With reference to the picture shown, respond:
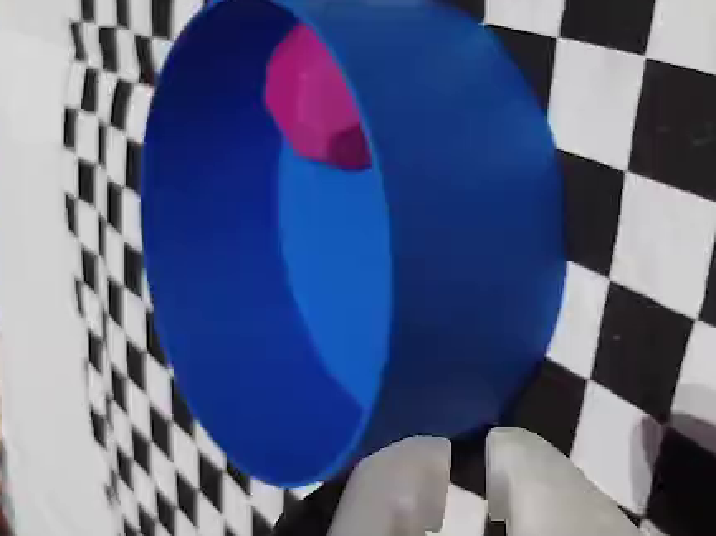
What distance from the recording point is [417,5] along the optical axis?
0.558 feet

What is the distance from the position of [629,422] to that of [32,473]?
0.520 meters

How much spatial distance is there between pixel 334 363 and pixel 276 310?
2.1cm

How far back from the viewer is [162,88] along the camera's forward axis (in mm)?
204

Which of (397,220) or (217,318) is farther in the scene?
(217,318)

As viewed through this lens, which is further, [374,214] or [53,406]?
[53,406]

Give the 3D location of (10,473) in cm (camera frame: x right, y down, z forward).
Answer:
(-27.8, 16.0, 65.3)

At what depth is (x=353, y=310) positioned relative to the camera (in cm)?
22.1

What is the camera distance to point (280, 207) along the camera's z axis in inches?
9.54

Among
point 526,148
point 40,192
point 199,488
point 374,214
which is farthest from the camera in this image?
point 40,192

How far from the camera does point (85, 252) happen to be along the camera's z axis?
0.396 m

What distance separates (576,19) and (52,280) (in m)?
0.362

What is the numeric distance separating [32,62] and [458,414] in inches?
14.16

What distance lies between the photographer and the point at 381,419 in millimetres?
152

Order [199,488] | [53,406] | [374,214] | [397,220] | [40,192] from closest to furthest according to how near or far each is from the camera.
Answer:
[397,220]
[374,214]
[199,488]
[40,192]
[53,406]

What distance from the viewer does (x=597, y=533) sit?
8.9cm

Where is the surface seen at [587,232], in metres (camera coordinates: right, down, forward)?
(0.041, -0.007, 0.160)

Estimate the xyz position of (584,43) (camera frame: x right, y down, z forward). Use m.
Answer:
(0.040, -0.040, 0.154)

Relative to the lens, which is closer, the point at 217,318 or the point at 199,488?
the point at 217,318

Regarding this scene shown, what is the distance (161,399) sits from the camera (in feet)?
1.122

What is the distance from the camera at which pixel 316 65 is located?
0.551 feet

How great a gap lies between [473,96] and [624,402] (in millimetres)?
61

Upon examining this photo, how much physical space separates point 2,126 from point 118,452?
0.736 feet
